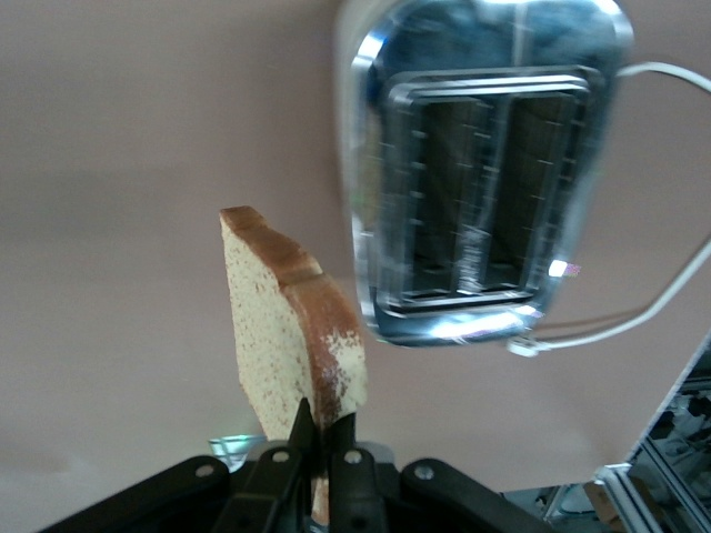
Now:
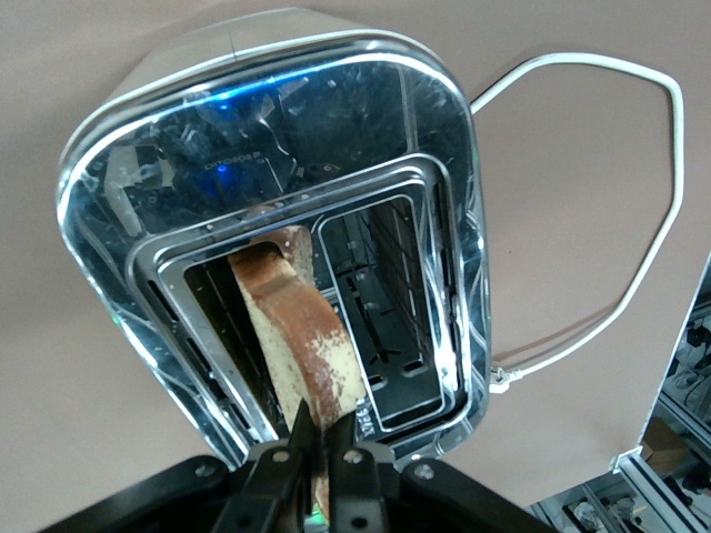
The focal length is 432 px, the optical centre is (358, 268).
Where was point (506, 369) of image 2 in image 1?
[536, 338]
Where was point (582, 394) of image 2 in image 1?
[591, 390]
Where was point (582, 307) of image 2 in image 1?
[617, 302]
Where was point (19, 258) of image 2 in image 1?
[208, 115]
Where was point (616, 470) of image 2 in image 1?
[598, 481]
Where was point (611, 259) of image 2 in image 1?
[654, 264]
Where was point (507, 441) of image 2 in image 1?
[512, 414]
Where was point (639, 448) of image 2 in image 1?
[626, 465]
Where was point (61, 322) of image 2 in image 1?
[213, 178]
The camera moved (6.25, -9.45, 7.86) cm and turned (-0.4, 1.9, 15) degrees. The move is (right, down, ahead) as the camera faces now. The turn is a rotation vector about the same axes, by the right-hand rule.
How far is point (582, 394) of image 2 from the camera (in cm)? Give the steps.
Match in image 1: (591, 390)
Lens distortion: small
Without the rotation = (591, 390) rotated by (0.4, -1.9, -15) degrees = (595, 323)
Disparity in y = 323 − 394 = -71 px
Pixels from centre = 323 − 268 = 55 px
Depth = (focal length × move down − pixels from centre × move ahead) ÷ disparity = (432 × (-9.45) − 55 × 7.86) ÷ (-71) = (-4082.4 − 432.3) ÷ (-71) = -4514.7 ÷ (-71) = 63.6 cm
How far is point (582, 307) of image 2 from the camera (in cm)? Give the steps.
Match in image 1: (617, 302)
Lens distortion: small
Without the rotation = (617, 302) rotated by (0.4, -1.9, -15) degrees = (598, 233)
Disparity in y = 233 − 307 = -74 px
Pixels from centre = 233 − 268 = -35 px
Depth = (focal length × move down − pixels from centre × move ahead) ÷ disparity = (432 × (-9.45) − (-35) × 7.86) ÷ (-74) = (-4082.4 − (-275.1)) ÷ (-74) = -3807.3 ÷ (-74) = 51.5 cm
